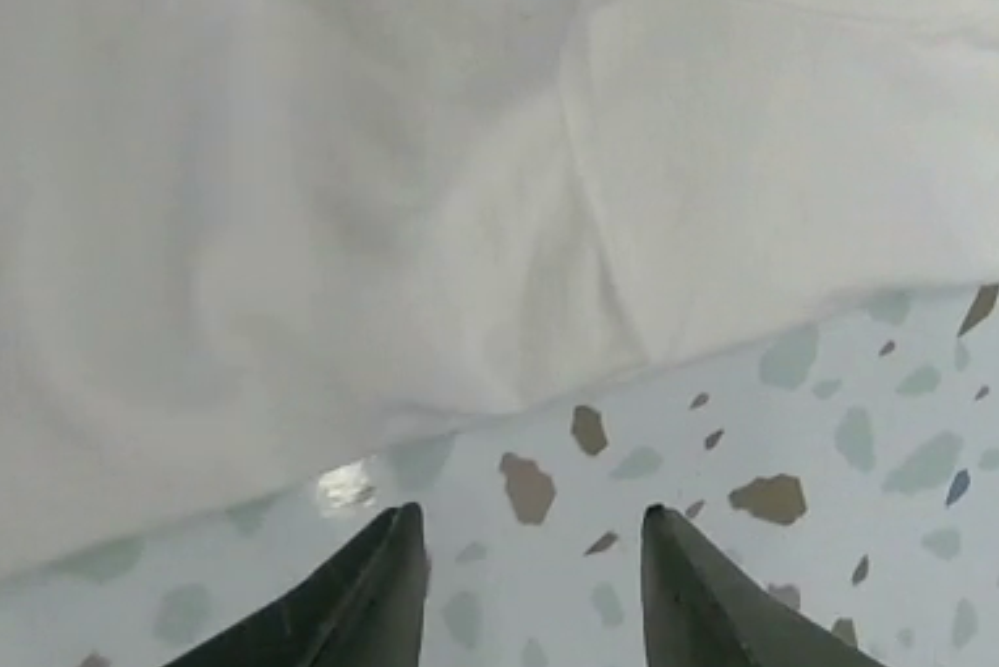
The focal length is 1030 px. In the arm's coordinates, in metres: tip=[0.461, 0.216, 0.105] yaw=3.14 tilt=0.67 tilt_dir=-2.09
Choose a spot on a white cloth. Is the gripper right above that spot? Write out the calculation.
White cloth: pixel (179, 137)
Spot straight below the gripper: (384, 375)
Error right in the image: about -0.038 m
Error up in the image: about 0.052 m
Image right, in the arm's axes = (cos(yaw), sin(yaw)) = (cos(3.14), sin(3.14)) = (-1.000, 0.002)
Image up, in the arm's axes = (-sin(yaw), cos(yaw)) = (-0.002, -1.000)
Move = error right * image right + error up * image up = -0.038 * (-1.000, 0.002) + 0.052 * (-0.002, -1.000) = (0.038, -0.052) m
Target = tip + move = (0.461, 0.216) + (0.038, -0.052) = (0.499, 0.164) m
Distance to move = sqrt(0.038^2 + (-0.052)^2) = 0.064 m
Lined up (within 0.02 m)? 0.064 >= 0.02, so no
